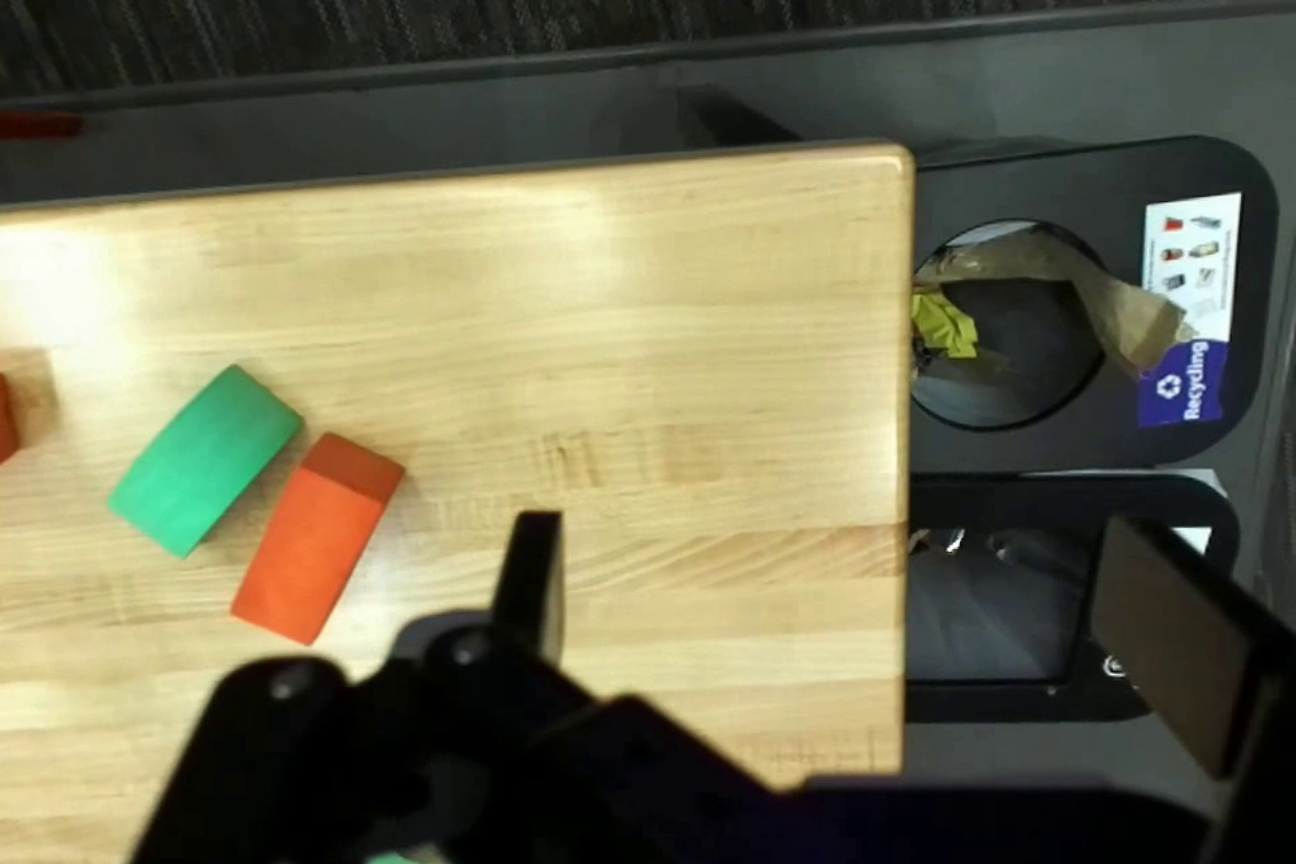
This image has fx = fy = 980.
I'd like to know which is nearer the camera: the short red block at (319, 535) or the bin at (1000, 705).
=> the short red block
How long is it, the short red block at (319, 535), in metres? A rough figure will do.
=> 0.08 m
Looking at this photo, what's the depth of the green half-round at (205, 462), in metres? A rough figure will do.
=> 0.37 m
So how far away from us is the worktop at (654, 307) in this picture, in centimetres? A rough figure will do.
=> 38 cm
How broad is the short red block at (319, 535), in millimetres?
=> 36 mm
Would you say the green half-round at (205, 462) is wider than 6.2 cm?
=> no
